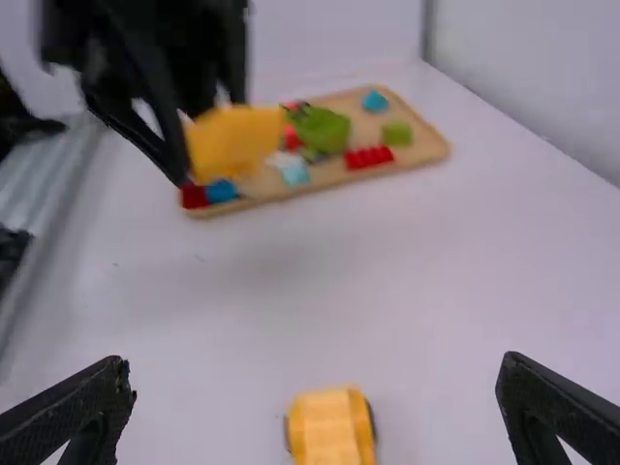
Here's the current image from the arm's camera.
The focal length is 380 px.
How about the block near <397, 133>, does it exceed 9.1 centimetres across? no
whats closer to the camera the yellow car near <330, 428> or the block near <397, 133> The yellow car is nearer.
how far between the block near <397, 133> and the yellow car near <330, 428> About 41.3 centimetres, straight-line.
